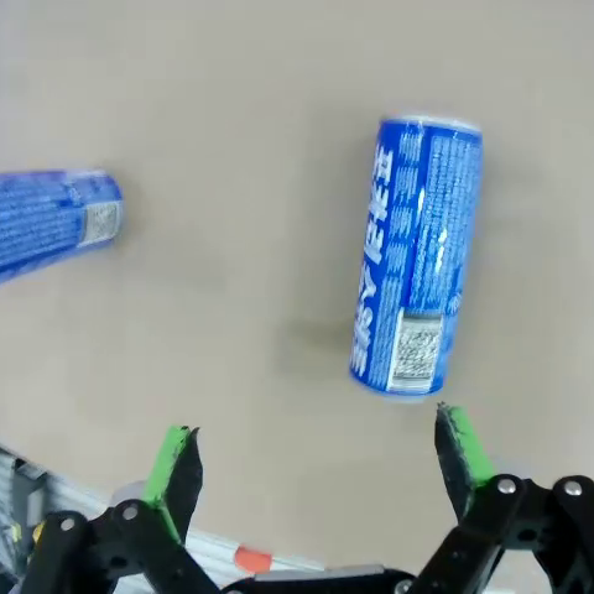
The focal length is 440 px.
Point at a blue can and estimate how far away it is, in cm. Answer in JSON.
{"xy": [427, 157], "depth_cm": 18.3}
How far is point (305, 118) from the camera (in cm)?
23.1
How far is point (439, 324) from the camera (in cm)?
20.6
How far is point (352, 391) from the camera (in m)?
0.273
